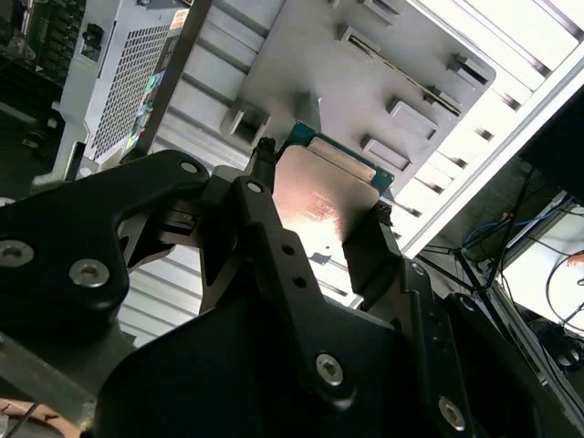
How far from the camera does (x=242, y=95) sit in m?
0.38

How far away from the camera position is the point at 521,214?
136.1cm

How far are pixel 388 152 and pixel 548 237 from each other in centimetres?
124.5

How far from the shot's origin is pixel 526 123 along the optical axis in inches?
15.56

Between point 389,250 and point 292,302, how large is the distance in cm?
6.6

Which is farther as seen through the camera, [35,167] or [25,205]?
[35,167]

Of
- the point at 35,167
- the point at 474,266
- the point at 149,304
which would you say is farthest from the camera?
the point at 474,266

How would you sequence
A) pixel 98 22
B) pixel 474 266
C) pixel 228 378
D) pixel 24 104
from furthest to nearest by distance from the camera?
1. pixel 474 266
2. pixel 24 104
3. pixel 98 22
4. pixel 228 378

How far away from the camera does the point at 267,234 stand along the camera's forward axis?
88 millimetres

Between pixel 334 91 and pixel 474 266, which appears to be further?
pixel 474 266

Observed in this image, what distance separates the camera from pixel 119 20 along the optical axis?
0.21 meters

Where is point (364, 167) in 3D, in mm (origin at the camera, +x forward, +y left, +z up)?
(138, -28, 19)

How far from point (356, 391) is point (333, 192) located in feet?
0.29

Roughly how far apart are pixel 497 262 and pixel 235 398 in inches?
52.79

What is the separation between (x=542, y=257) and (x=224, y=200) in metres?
1.59

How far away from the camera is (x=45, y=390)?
0.188 feet

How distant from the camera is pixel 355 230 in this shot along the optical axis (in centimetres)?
15.1

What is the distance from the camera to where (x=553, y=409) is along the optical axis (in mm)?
83

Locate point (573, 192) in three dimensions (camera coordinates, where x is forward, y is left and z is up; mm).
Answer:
(1043, -825, 74)

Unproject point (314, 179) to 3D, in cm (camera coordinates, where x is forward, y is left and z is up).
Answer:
(13.9, -0.9, 1.5)

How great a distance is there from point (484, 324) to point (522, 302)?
5.537 feet

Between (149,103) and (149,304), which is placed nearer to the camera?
(149,103)

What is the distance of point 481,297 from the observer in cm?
116.2
